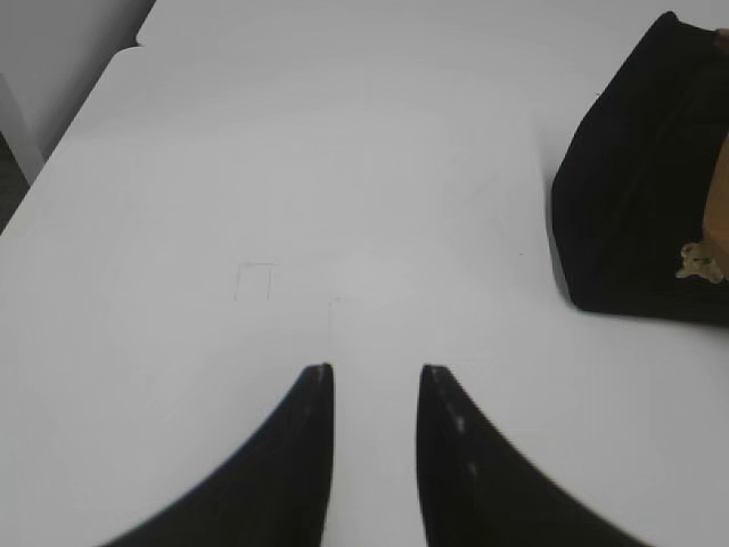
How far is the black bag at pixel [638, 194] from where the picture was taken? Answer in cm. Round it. Approx. 35 centimetres.
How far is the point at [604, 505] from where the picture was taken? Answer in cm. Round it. Approx. 30 centimetres.
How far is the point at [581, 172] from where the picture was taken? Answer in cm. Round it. Approx. 41 centimetres.
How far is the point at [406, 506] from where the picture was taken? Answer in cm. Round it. Approx. 30 centimetres.
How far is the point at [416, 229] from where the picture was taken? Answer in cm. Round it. Approx. 44 centimetres.
